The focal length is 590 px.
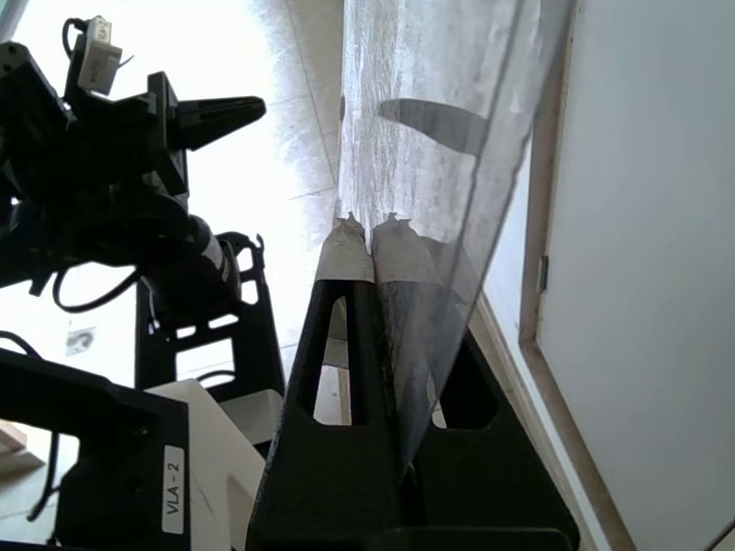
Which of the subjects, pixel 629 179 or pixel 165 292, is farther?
pixel 629 179

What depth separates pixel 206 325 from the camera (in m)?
0.529

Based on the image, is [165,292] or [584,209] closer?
[165,292]

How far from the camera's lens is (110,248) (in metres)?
0.441

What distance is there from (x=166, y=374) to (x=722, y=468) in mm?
576

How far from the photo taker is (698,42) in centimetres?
49.7

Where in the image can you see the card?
[431, 71]

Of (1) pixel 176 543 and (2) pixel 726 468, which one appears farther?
(2) pixel 726 468

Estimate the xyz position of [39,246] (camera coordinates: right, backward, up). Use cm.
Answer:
(-24.3, -42.3, 2.2)

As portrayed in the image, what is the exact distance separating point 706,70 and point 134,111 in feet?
1.478

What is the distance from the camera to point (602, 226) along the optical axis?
0.772 meters

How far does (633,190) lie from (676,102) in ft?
0.446

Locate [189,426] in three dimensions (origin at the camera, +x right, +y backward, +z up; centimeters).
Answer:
(-8.3, -27.3, -7.1)

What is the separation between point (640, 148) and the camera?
628 mm

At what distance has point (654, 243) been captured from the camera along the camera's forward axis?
2.143 feet

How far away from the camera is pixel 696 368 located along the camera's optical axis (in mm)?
642

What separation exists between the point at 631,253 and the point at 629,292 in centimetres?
6.1

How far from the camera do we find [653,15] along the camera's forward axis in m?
0.542
